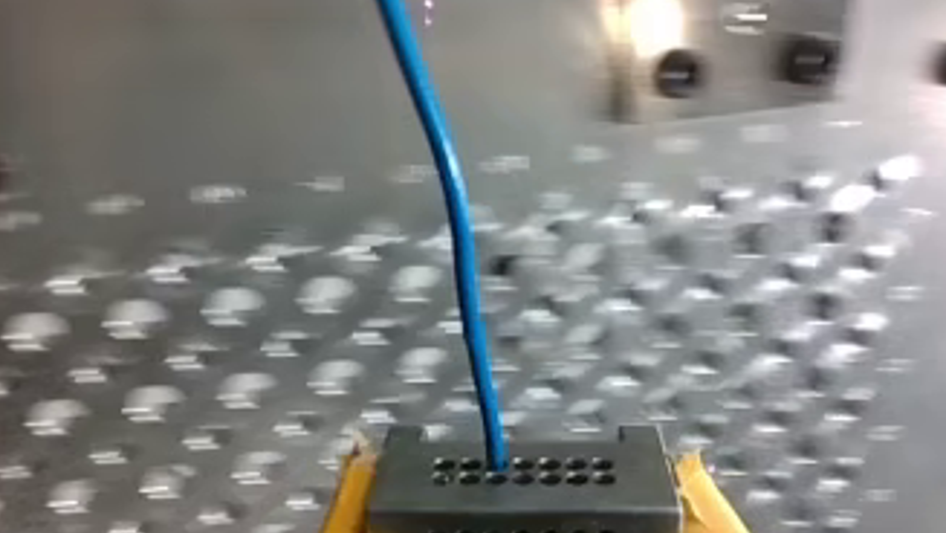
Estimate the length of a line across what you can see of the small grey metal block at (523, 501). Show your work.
Physical size ≈ 4.0 cm
Edges: (368, 501), (678, 501)
Apparent size = 678 - 368 = 310 px
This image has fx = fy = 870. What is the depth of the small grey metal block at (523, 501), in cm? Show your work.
Depth = focal length · physical size / apparent size = 870 · 4.0 / 310 = 11.2 cm
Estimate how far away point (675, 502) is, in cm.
11.3
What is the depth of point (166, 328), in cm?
18.9
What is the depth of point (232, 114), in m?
0.175
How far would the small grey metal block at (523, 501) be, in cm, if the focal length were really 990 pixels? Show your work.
Depth = focal length · physical size / apparent size = 990 · 4.0 / 310 = 12.8 cm
